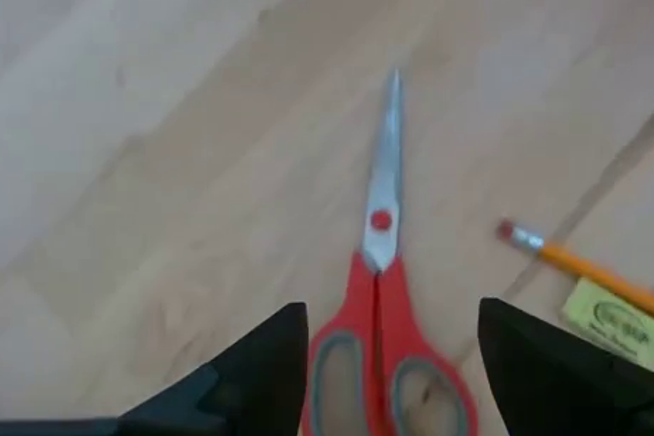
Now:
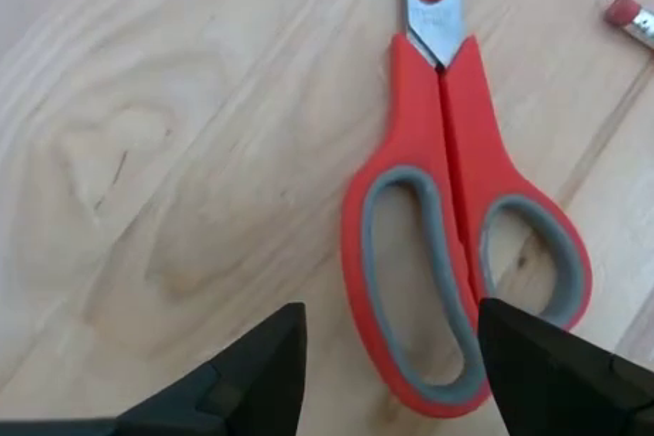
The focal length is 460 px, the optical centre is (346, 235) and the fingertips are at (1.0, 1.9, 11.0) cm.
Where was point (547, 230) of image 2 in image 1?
[443, 382]
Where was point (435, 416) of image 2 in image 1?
out of view
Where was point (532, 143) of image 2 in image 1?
[438, 317]
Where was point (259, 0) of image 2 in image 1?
[277, 230]
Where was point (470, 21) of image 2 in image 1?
[404, 242]
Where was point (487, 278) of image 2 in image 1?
[395, 409]
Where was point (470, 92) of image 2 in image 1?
[394, 290]
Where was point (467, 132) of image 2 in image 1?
[387, 313]
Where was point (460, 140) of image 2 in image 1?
[381, 318]
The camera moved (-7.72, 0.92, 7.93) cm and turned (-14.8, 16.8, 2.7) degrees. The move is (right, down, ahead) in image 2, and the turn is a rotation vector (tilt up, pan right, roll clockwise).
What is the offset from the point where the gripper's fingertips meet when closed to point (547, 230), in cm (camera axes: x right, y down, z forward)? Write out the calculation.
Same point in image 1: (443, 382)
Lens distortion: small
With the camera's turn undone = (443, 382) rotated by (14.8, -16.8, -2.7) degrees = (308, 255)
Parallax in x = 308 - 547 = -239 px
Pixels from centre = 308 - 346 = -38 px
Depth = (focal length * move right - pixels from centre * move ahead) / parallax = (460 * (-7.72) - (-38) * 7.93) / (-239) = (-3551.2 - (-301.34)) / (-239) = -3249.86 / (-239) = 13.6 cm
Right of the camera = (x - centre x) * depth / focal length = (547 - 346) * 13.6 / 460 = 5.9 cm
Down from the camera = (y - centre y) * depth / focal length = (230 - 235) * 13.6 / 460 = -0.1 cm
From the fingertips = (right, down, depth) - fingertips = (5.9, -0.1, 13.6) - (1.0, 1.9, 11.0) = (4.9, -2.0, 2.6) cm
Is that point where the fingertips would close? no
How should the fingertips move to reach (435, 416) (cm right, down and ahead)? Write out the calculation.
Same point in image 1: out of view, so can't triangulate
Depth by eye ≈ 12.8 cm
Right of the camera = (x - centre x) * depth / focal length = (435 - 346) * 12.8 / 460 = 2.5 cm
Down from the camera = (y - centre y) * depth / focal length = (416 - 235) * 12.8 / 460 = 5.0 cm
From the fingertips = (right, down, depth) - fingertips = (2.5, 5.0, 12.8) - (1.0, 1.9, 11.0) = (1.5, 3.1, 1.8) cm
Is that point where the fingertips would close? no
